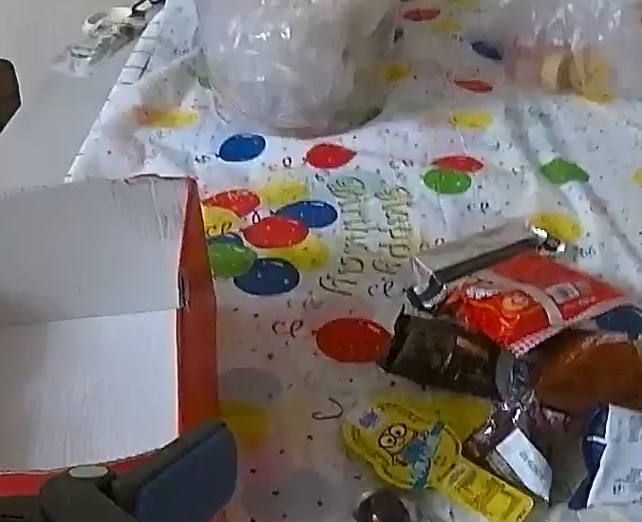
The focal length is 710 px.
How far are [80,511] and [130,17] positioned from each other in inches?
40.03

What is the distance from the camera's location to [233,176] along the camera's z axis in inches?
25.50

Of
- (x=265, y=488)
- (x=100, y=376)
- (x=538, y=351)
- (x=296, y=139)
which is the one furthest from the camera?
(x=296, y=139)

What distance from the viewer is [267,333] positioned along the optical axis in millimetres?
488

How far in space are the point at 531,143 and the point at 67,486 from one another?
65.5cm

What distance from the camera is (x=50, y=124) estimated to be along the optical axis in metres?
0.758

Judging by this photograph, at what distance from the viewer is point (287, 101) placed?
680mm

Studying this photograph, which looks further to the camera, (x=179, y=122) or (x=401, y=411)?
(x=179, y=122)

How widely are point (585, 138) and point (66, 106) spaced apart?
585 millimetres

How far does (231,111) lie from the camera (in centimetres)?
72.3

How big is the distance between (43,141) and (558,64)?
1.911 feet

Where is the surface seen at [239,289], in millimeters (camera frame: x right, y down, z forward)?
(-61, 21, 526)

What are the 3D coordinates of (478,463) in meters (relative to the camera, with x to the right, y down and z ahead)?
(0.086, 0.115, 0.382)

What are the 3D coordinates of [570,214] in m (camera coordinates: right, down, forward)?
(0.214, -0.041, 0.586)

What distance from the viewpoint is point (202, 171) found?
65.9cm

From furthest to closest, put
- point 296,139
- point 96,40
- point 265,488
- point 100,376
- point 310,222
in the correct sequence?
point 96,40
point 296,139
point 310,222
point 100,376
point 265,488

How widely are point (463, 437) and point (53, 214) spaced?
0.302 meters

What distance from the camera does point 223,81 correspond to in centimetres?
69.5

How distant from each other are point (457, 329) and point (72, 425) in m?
0.255

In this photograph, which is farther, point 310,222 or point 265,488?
point 310,222

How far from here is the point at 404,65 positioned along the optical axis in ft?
2.710

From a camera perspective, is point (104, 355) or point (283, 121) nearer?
point (104, 355)

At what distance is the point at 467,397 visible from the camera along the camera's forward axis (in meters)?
0.436
